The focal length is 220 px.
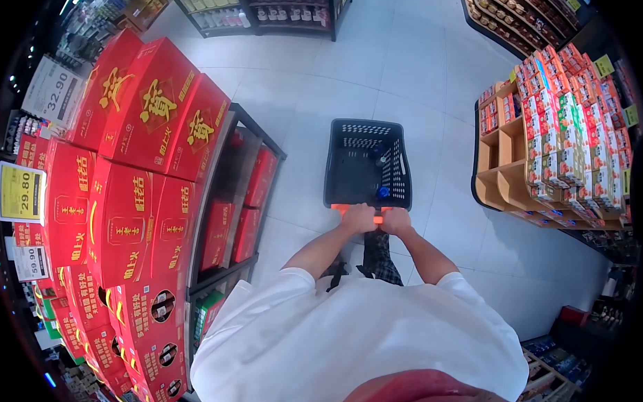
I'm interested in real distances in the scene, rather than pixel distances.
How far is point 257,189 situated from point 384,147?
2.641ft

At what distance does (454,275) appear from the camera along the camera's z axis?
36.5 centimetres

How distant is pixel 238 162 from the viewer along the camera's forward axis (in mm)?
1019

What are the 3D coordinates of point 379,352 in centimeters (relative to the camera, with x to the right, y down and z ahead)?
(6.5, 17.1, 19.0)

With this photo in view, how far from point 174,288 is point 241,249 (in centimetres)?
57.6

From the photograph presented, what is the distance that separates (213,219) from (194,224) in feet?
0.548

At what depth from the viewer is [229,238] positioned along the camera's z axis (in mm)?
1036

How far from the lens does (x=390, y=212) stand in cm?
64.4

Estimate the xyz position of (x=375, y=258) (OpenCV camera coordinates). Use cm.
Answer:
(24.0, 25.8, 90.7)

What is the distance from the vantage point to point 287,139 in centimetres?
158.1

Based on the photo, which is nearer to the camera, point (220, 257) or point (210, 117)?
point (210, 117)

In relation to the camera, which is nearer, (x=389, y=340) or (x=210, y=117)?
(x=389, y=340)

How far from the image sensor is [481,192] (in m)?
1.305

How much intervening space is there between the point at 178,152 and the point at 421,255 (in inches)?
28.90

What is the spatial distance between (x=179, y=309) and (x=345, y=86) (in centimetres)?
180.2

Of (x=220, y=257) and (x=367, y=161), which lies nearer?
(x=220, y=257)

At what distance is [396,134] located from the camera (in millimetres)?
1054

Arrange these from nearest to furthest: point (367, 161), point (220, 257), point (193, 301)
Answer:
point (193, 301) → point (220, 257) → point (367, 161)

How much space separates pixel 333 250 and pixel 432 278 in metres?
0.245

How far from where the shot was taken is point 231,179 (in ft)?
3.246

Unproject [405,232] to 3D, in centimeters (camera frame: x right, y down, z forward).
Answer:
(24.7, 9.4, 59.7)

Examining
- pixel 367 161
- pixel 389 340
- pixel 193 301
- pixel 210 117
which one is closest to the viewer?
pixel 389 340

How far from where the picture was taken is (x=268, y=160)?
1252 millimetres
